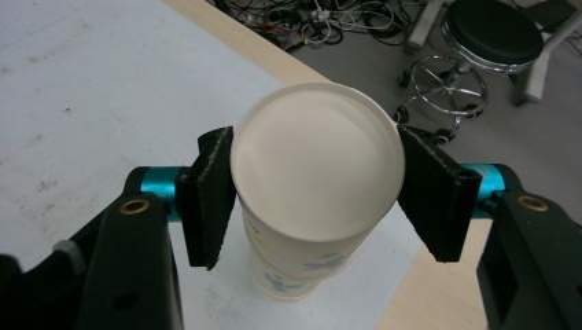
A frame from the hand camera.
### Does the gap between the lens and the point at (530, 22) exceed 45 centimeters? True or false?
True

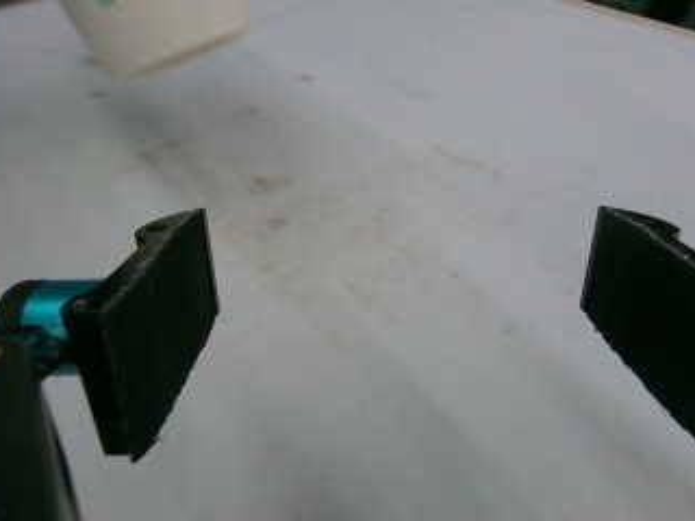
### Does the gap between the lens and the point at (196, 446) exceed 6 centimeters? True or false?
True

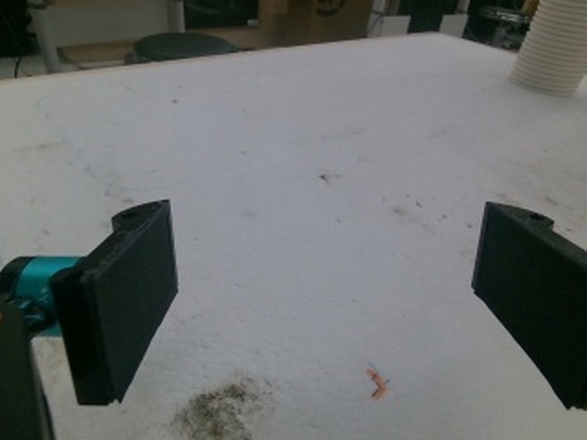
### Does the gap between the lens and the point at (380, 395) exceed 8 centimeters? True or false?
True

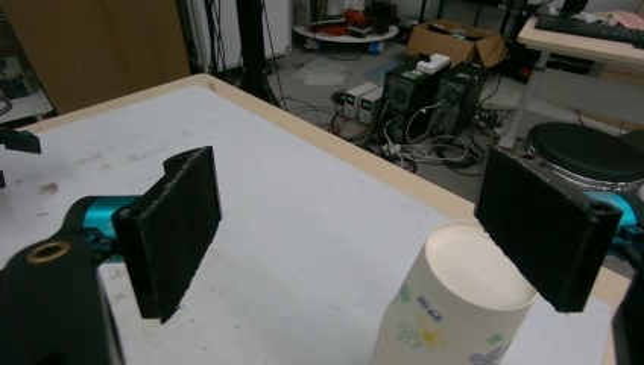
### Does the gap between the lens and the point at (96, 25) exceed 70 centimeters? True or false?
True

